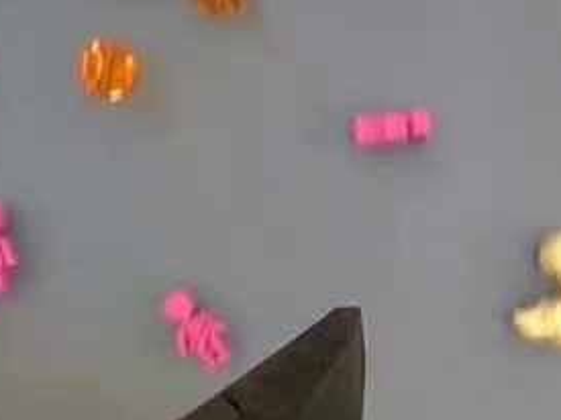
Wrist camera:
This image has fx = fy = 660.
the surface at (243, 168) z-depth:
11.4in
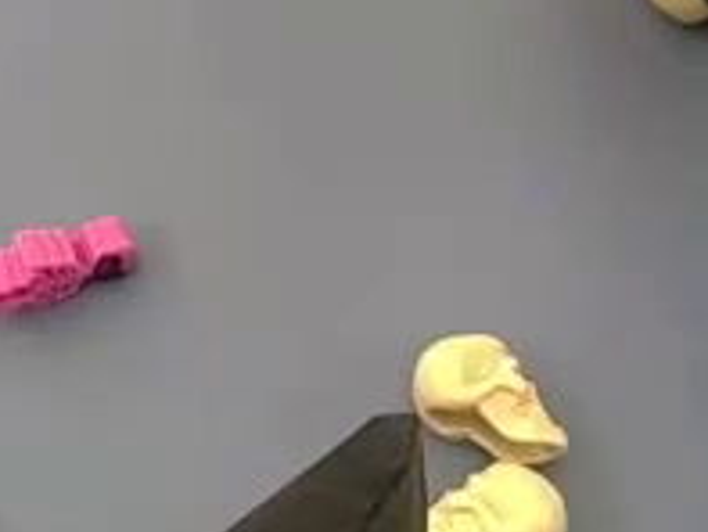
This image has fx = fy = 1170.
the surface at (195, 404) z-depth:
10.0in
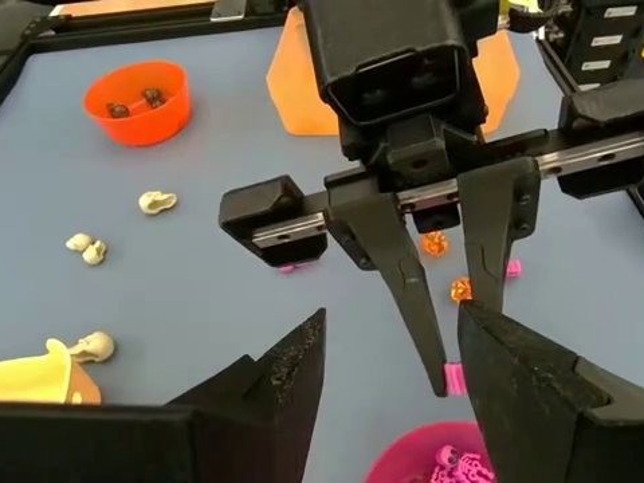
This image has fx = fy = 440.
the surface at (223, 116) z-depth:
20.9in
